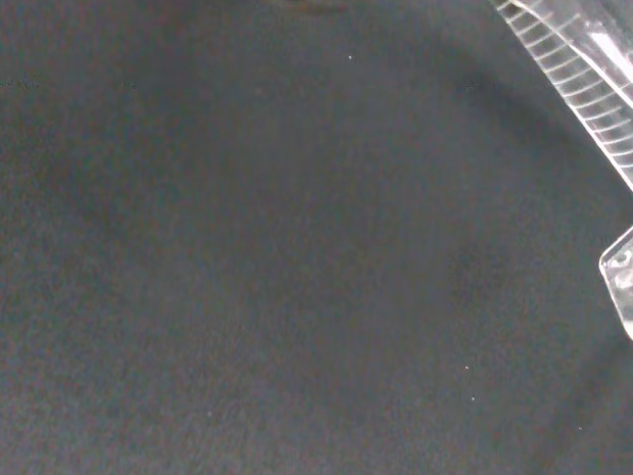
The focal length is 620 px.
Find the distance between the point at x=492, y=156 and the camera. Use cm. Tell me briefly.

About 26.3 centimetres from the camera.

Tell me the distance from the viewpoint to the point at x=148, y=124. Use cm. Tell me briefly.

The camera is 24.9 centimetres from the point at x=148, y=124.

Report the depth value at the point at x=26, y=378. Use cm. Tell me briefly.

23.8 centimetres or so.

What is the distance between the camera and the point at x=468, y=100? Use cm. Tell me briefly.

Estimated at 26.3 centimetres.

Find the depth of the point at x=615, y=420. Use cm. Tell me briefly.

The depth is 26.2 centimetres.

Depth reading at the point at x=7, y=380? Use cm. Tell me briefly.

Its depth is about 23.7 centimetres.

